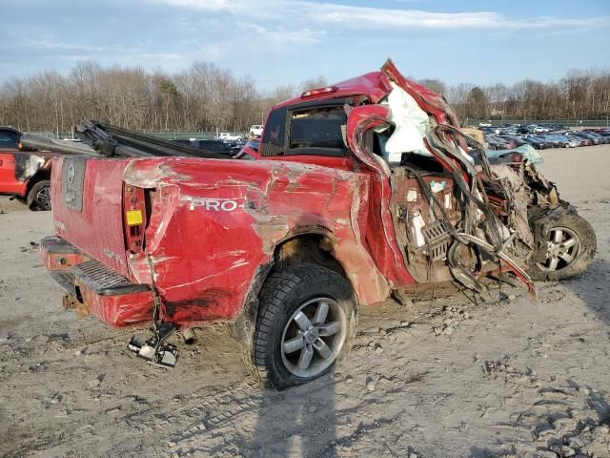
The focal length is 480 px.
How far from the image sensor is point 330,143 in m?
4.38

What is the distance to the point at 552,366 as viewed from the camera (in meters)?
3.66

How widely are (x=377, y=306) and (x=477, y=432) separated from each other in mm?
2159

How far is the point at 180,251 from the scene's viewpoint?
2906 mm

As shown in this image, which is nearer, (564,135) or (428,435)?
(428,435)

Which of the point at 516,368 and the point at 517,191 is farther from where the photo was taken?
the point at 517,191

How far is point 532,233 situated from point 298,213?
131 inches

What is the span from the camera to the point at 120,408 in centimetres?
324

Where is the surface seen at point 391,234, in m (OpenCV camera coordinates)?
(0.70, 0.04, 3.89)

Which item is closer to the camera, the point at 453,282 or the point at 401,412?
the point at 401,412

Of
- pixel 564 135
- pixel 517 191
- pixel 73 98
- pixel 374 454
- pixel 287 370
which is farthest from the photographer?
pixel 73 98

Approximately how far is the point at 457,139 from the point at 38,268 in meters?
5.57

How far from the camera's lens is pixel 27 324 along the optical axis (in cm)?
456

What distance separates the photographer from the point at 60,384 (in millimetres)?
3531

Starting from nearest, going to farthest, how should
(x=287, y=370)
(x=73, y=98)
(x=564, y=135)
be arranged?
(x=287, y=370), (x=564, y=135), (x=73, y=98)

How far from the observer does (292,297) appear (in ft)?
10.6

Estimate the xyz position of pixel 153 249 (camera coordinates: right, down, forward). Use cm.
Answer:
(-91, 12, 286)

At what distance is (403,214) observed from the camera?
4055 mm

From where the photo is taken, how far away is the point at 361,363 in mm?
3795

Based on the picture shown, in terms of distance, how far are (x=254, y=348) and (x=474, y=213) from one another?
2.55m

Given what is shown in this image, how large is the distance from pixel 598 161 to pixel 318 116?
26512 mm

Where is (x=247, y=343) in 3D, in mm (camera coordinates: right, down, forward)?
(-390, 777, 3229)

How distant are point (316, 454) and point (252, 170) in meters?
1.77
